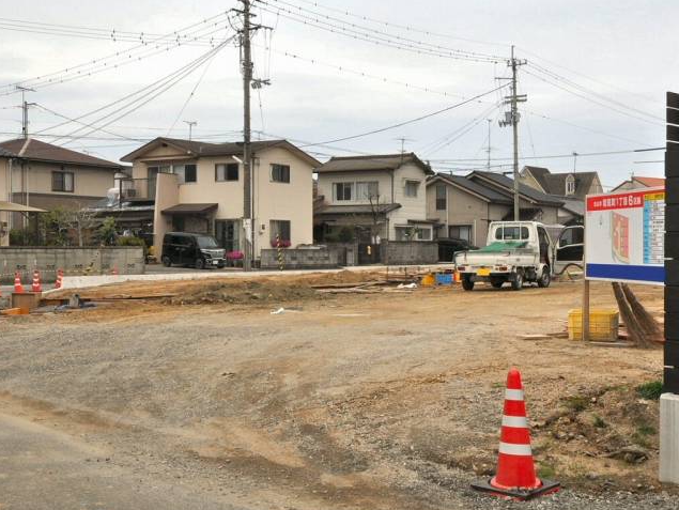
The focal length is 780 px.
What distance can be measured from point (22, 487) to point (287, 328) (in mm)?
9038

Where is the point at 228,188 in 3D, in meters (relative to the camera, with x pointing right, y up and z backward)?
(-6.60, 3.94, -46.71)

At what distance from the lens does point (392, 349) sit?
38.9 feet

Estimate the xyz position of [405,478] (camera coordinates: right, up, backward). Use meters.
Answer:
(0.54, -1.81, -6.32)

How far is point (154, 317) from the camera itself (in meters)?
18.4

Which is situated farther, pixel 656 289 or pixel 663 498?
pixel 656 289

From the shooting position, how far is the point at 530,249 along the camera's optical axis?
26.4m

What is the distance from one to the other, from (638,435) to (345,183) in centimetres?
5113

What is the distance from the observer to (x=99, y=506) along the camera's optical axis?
559 cm

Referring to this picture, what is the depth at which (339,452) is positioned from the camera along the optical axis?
7184 millimetres

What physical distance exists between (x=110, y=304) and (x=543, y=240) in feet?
49.6

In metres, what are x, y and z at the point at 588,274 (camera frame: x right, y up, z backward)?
(3.54, -0.27, -11.06)

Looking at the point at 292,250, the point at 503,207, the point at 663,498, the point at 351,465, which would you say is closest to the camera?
the point at 663,498

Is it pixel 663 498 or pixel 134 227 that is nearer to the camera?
pixel 663 498

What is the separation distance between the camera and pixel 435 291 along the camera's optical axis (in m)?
27.0

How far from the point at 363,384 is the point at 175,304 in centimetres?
1276

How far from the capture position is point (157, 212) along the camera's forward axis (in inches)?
1852

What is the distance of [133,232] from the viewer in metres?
49.1

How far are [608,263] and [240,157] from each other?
120 ft

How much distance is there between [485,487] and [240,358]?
6474mm

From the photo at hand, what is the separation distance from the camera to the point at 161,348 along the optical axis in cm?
1310

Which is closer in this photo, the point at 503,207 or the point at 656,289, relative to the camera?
the point at 656,289

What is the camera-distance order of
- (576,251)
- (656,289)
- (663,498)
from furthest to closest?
(576,251), (656,289), (663,498)
